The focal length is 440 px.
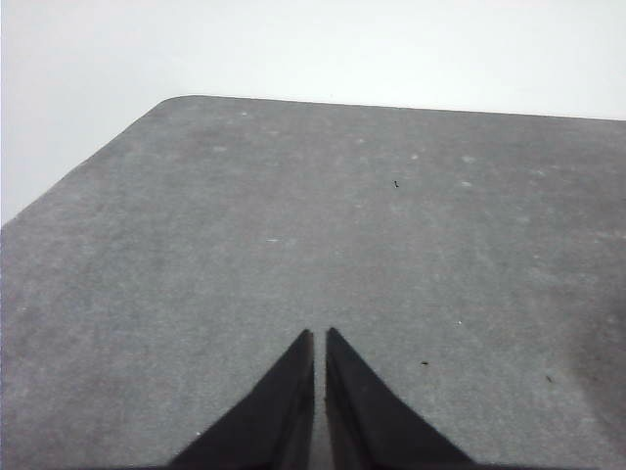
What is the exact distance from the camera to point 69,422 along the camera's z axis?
0.230m

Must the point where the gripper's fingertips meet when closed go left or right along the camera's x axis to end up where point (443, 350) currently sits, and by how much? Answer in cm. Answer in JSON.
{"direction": "right", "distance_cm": 7.7}

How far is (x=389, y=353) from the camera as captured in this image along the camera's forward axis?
277 millimetres

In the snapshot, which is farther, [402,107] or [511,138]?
[402,107]

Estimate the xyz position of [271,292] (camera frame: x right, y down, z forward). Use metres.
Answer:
(-0.036, 0.041, 0.323)

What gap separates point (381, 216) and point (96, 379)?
0.884 feet

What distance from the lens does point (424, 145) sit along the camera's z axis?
583mm

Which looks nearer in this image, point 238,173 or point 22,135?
point 238,173

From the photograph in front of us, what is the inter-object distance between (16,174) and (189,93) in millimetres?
355

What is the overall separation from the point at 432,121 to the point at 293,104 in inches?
8.60

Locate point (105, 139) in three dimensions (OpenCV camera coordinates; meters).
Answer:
(-0.364, -0.163, 0.756)

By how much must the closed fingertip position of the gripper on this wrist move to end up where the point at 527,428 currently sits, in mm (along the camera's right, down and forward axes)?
(109, 73, 115)

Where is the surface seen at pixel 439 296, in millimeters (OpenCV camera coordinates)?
(87, 44, 326)

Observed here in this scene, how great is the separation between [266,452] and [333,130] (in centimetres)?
57.8

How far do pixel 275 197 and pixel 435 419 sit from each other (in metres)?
0.270

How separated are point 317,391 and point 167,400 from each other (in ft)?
0.269

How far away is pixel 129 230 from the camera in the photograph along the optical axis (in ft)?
1.265

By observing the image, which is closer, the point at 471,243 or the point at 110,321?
the point at 110,321

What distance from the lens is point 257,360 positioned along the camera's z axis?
269 mm

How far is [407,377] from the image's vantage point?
0.262m

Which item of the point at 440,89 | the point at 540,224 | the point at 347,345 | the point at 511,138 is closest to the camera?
the point at 347,345

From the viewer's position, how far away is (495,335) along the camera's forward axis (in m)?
0.295

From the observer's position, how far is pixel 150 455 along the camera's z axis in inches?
8.54

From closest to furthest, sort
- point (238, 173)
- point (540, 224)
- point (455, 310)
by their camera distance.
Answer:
point (455, 310)
point (540, 224)
point (238, 173)

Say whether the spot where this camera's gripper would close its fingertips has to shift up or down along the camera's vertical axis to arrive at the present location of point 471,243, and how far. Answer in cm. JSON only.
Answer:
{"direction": "up", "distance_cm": 2.3}

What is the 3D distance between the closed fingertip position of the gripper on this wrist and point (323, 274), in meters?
0.219

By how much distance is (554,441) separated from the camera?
0.233 m
